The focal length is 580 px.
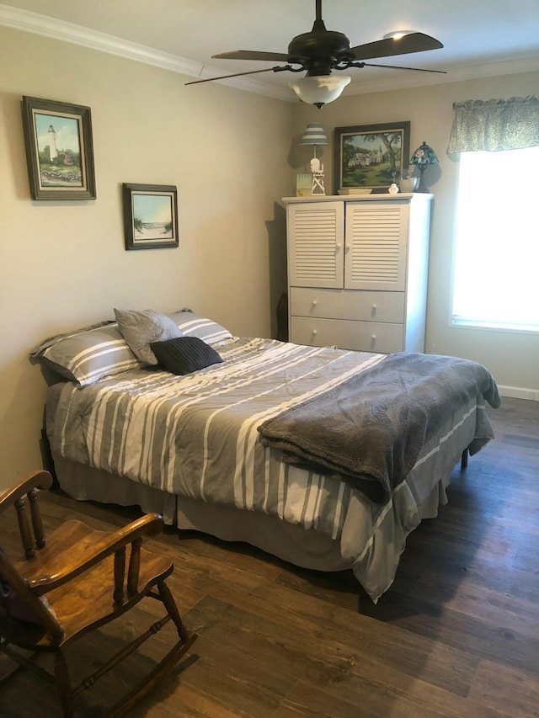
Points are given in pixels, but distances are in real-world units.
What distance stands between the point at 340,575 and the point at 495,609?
612 millimetres

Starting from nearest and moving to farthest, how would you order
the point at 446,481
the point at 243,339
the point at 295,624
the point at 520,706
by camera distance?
the point at 520,706 < the point at 295,624 < the point at 446,481 < the point at 243,339

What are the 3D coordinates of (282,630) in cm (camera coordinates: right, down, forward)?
(5, 100, 212)

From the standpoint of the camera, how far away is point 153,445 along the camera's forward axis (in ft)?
8.76

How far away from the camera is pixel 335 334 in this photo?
4570 millimetres

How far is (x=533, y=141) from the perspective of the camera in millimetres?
4082

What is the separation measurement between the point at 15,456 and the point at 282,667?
6.39 ft

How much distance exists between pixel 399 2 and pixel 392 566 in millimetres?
2650

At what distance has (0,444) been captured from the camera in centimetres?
307

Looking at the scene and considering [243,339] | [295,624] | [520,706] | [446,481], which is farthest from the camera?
[243,339]

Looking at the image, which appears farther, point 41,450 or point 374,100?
point 374,100

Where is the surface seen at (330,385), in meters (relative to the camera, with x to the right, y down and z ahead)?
(0.31, 0.14, 2.92)

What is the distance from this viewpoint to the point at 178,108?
12.7ft

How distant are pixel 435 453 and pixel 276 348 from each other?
4.78 ft

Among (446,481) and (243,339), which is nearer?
(446,481)

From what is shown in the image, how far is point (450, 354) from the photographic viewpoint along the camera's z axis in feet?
15.6

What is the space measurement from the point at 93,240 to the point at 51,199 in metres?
0.36

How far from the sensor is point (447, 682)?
188 cm

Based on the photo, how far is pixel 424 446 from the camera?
2.48 meters

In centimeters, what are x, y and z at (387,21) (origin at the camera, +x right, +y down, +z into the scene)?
(64, -184, 315)

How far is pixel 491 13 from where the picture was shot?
305 centimetres

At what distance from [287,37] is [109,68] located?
41.9 inches

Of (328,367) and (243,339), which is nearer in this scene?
(328,367)
